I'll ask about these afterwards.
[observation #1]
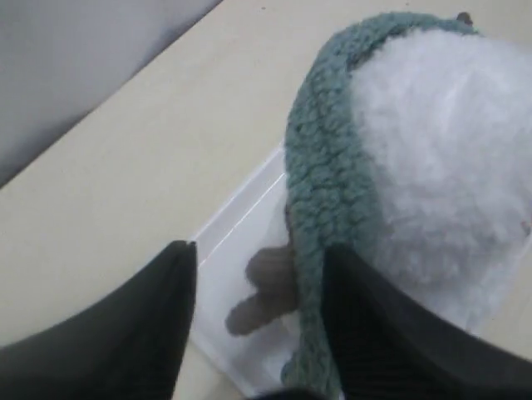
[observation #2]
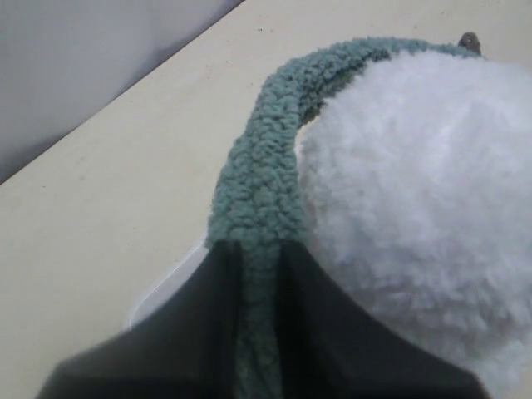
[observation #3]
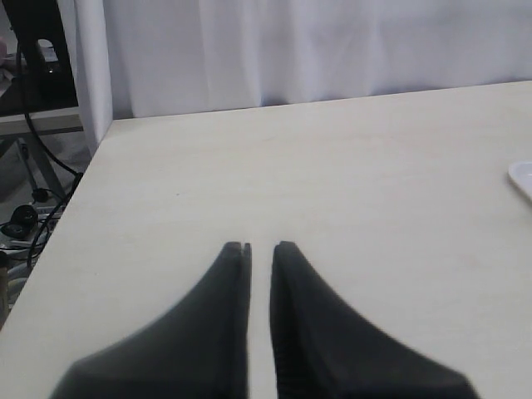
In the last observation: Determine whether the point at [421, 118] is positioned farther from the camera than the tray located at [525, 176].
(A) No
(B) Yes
B
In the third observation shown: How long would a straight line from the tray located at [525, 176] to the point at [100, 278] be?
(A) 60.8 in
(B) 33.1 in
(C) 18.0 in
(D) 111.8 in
C
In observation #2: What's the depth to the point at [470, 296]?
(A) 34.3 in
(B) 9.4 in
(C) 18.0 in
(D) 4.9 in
D
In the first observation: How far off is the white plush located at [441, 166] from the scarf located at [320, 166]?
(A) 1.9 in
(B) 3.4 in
A
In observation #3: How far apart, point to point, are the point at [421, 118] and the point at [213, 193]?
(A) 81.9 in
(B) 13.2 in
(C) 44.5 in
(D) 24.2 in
B
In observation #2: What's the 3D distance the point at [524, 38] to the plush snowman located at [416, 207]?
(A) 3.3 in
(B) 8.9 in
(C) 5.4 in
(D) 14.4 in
D
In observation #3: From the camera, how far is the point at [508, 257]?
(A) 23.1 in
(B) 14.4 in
B
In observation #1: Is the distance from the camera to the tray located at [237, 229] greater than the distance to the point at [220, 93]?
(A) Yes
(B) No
B
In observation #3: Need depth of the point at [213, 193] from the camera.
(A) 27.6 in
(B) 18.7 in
B
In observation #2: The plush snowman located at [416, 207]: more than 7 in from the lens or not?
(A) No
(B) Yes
A
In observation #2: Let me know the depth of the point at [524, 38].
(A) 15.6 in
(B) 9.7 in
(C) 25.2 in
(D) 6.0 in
A
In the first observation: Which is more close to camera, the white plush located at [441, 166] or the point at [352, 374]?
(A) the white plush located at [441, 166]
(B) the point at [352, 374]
B
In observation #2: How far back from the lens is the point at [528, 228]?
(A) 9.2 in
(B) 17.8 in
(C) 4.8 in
C
